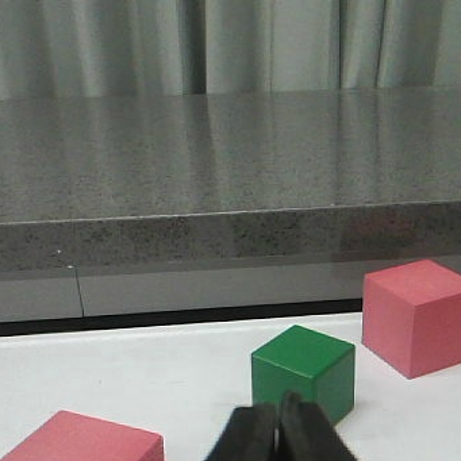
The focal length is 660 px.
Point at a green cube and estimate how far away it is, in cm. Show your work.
Pixel: (311, 364)
Opposite edges: (252, 358), (353, 383)
Apparent size = √((353 - 252)² + (383 - 358)²) = 104 px
Real size ≈ 6.6 cm
Depth = focal length · real size / apparent size = 660 · 6.6 / 104 = 41.9 cm
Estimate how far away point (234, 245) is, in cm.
51.7
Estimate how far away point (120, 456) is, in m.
0.31
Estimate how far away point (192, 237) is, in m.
0.51
